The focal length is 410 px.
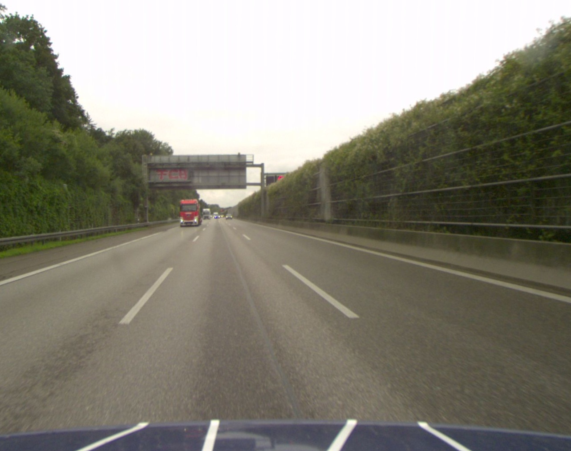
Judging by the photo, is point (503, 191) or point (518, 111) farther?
point (503, 191)

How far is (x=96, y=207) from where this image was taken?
34.8 m

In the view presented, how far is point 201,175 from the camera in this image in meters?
57.9

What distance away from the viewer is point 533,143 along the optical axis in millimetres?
9474

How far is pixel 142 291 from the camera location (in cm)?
852

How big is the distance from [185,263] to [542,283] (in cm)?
947

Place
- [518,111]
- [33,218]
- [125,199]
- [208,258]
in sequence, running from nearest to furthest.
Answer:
[518,111] < [208,258] < [33,218] < [125,199]

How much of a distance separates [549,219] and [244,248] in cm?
1160

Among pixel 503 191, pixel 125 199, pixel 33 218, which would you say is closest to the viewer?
pixel 503 191

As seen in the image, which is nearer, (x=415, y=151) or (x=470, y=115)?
(x=470, y=115)

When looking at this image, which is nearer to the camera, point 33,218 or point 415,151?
point 415,151

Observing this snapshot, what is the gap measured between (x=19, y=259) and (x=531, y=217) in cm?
1703

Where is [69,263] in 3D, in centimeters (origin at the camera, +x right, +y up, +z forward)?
(-791, -141, 1360)

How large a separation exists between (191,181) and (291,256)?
149 ft

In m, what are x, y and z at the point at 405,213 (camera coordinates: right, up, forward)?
(4.10, 0.46, 15.60)

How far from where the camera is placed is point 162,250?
721 inches

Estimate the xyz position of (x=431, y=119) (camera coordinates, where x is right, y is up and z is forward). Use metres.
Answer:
(4.22, 3.21, 13.18)

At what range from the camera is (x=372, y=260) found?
1362cm

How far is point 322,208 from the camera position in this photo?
92.1 ft

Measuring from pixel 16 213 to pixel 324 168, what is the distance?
59.2 ft

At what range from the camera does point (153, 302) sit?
24.7 ft

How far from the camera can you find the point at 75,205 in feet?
97.7

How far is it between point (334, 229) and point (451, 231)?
954cm
